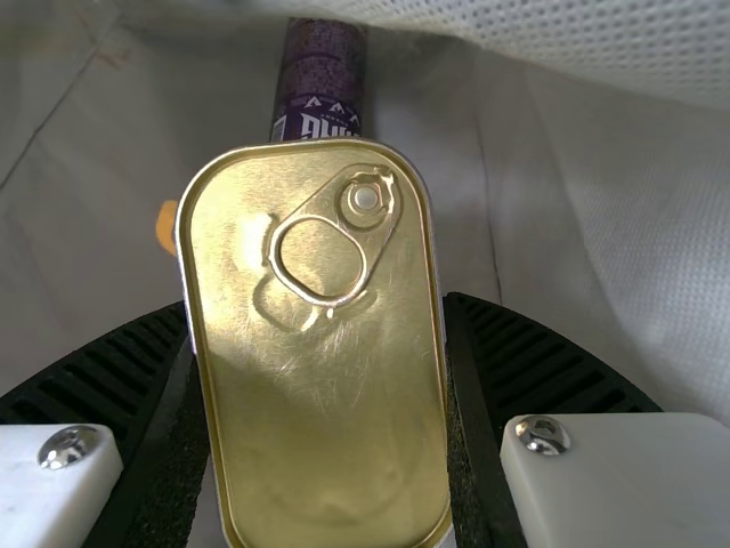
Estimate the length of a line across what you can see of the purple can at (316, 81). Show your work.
Real span ≈ 4.8 cm
Endpoints: (278, 79), (362, 84)
Span in pixels = √((362 − 278)² + (84 − 79)²) = 84 px
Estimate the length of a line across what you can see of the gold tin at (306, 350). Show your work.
Real span ≈ 5.2 cm
Endpoints: (199, 363), (441, 335)
Span in pixels = √((441 − 199)² + (363 − 335)²) = 244 px
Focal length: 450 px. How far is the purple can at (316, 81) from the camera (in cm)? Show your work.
Depth = focal length × real span / span in pixels = 450 × 4.8 / 84 = 25.7 cm
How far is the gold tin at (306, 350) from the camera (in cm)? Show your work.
Depth = focal length × real span / span in pixels = 450 × 5.2 / 244 = 9.6 cm
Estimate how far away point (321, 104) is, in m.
0.240
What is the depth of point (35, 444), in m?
0.063
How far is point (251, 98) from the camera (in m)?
0.311
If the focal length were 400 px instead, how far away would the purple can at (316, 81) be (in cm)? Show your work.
Depth = focal length × real span / span in pixels = 400 × 4.8 / 84 = 22.9 cm
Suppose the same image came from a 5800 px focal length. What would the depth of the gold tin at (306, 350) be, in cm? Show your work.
Depth = focal length × real span / span in pixels = 5800 × 5.2 / 244 = 123.6 cm
